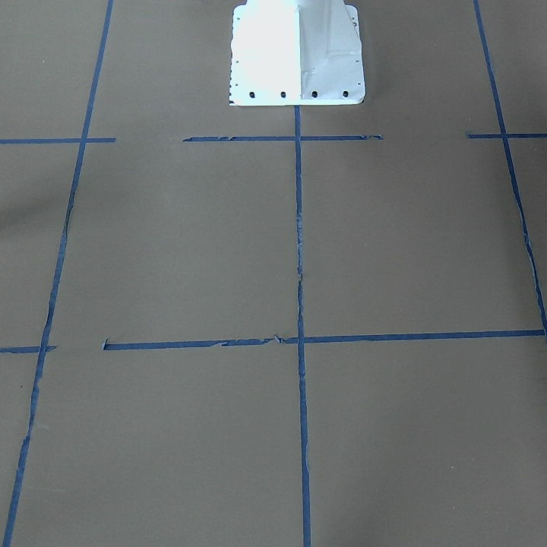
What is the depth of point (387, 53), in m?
1.090
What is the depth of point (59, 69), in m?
1.032
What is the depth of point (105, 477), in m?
0.739
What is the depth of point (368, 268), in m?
0.892
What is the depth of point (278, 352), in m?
0.823
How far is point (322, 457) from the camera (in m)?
0.762
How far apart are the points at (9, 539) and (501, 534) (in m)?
0.666
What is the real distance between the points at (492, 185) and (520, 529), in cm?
57.2
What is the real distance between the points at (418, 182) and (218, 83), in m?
0.442
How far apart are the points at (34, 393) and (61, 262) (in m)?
0.217
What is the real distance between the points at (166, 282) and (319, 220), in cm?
27.7
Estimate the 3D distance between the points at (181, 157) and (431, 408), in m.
0.621
